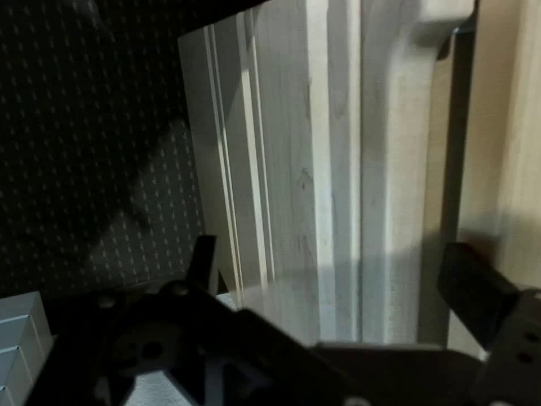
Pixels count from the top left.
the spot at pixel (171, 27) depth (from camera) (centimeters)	76
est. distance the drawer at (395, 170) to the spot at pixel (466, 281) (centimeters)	5
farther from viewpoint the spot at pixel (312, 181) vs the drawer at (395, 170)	spot at pixel (312, 181)
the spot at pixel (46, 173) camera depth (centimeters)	77
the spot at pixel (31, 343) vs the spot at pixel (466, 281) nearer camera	spot at pixel (466, 281)
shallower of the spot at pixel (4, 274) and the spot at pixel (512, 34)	spot at pixel (512, 34)
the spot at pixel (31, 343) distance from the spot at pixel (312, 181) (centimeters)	57
